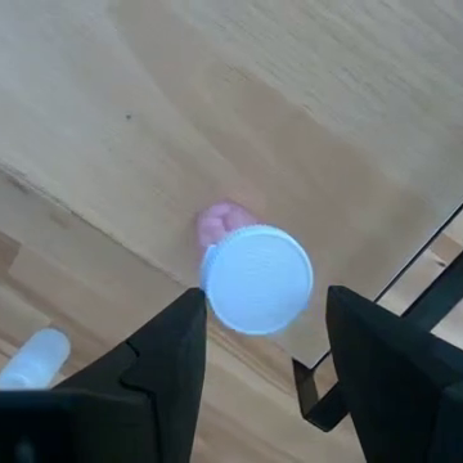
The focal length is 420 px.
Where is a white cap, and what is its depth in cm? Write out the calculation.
Location: (257, 272)
Edge pixels: (214, 310), (303, 248)
Apparent span = √((303 - 214)² + (310 - 248)²) = 108 px
Physical span ≈ 2.6 cm
Depth = focal length × physical span / apparent span = 420 × 2.6 / 108 = 10.1 cm
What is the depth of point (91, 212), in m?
0.159
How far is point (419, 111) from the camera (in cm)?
14.5
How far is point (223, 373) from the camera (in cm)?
35.9
